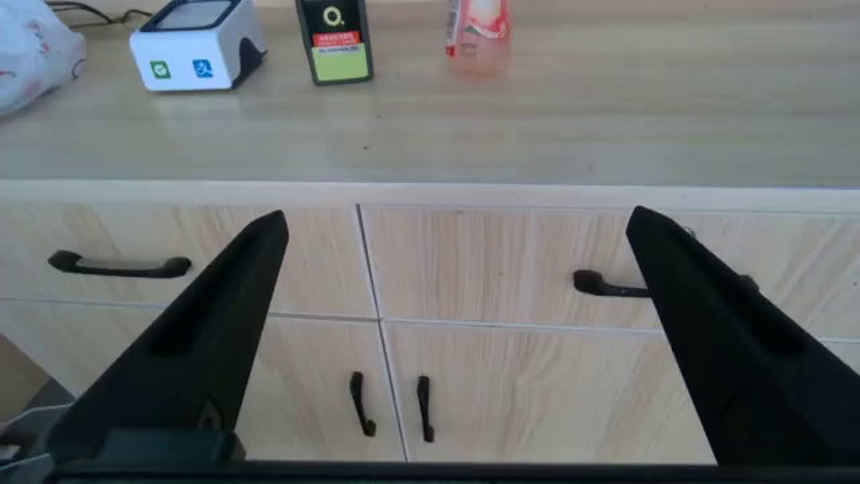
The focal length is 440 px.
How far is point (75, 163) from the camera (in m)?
0.371
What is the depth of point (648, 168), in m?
0.318
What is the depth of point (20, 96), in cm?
42.9
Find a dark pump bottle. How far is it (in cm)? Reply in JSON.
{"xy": [332, 55], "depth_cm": 42.5}
